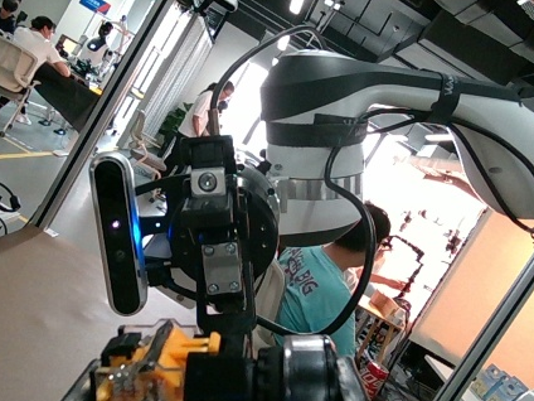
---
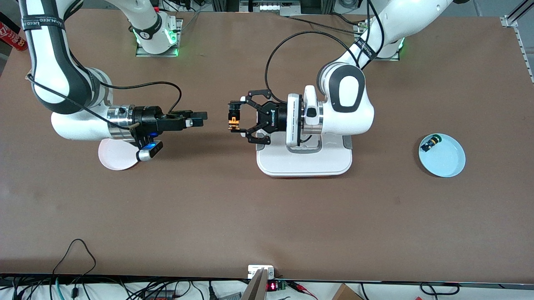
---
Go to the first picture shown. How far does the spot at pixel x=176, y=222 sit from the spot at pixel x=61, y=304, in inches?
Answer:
31.3
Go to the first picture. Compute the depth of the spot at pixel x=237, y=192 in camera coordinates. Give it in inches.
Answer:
11.3
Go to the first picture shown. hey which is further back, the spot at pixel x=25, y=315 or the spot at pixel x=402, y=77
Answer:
spot at pixel x=25, y=315
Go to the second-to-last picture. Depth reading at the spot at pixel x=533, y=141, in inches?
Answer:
18.0
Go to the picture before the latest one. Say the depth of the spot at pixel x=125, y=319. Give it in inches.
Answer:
42.3
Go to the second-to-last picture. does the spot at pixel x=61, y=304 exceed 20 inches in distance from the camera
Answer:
Yes.
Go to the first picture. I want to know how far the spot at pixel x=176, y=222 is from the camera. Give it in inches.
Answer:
11.5
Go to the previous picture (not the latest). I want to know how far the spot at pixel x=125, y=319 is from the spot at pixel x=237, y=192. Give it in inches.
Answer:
34.8
